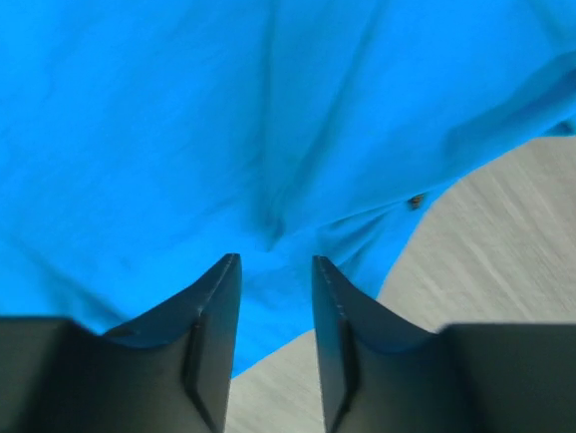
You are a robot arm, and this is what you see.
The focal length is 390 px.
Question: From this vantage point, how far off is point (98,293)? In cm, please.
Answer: 21.0

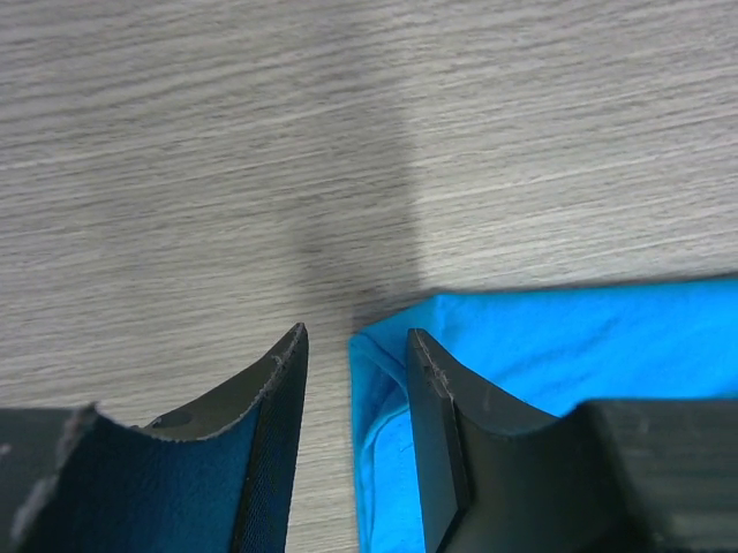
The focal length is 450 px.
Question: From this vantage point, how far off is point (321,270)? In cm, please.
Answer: 16.3

